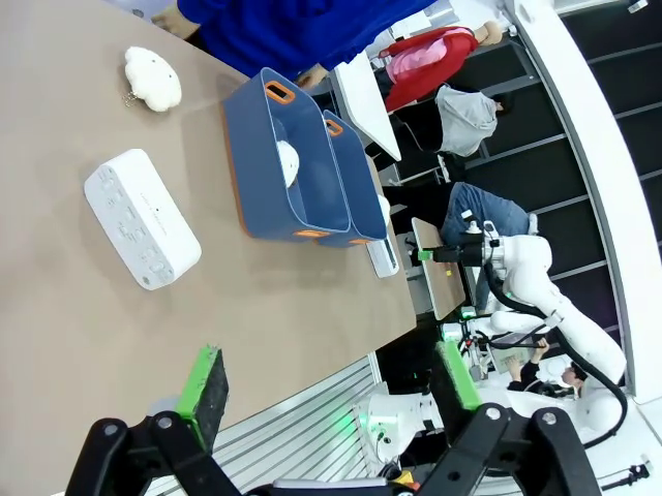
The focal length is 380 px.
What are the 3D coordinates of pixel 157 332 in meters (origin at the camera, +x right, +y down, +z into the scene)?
(-0.186, 0.085, 0.370)

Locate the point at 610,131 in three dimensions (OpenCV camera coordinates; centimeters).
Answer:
(308.2, -134.1, 315.8)

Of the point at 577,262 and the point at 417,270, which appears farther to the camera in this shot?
the point at 577,262

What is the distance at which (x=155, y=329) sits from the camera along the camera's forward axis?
1.213 ft

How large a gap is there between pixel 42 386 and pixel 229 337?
253mm

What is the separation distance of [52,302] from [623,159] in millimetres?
4620

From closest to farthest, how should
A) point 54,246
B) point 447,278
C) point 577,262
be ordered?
point 54,246 → point 447,278 → point 577,262

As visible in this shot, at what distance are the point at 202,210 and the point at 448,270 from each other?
7.470 ft

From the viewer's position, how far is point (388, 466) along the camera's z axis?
3.286 feet

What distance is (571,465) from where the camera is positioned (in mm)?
72

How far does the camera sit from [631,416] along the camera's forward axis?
2.987 meters

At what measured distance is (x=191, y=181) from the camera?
480 millimetres

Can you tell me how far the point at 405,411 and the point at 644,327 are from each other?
408.4 cm

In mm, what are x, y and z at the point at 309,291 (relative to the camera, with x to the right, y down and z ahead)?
(-37, 68, 665)

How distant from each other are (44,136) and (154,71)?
0.169 metres

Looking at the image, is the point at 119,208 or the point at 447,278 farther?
the point at 447,278

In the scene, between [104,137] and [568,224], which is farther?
[568,224]

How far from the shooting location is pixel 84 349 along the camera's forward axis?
28.8 cm

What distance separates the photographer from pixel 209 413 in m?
0.114

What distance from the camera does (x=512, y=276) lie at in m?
0.817

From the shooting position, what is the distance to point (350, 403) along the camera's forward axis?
37.80 inches

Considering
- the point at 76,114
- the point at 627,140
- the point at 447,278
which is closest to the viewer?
the point at 76,114

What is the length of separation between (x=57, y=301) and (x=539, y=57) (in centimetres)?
468.0
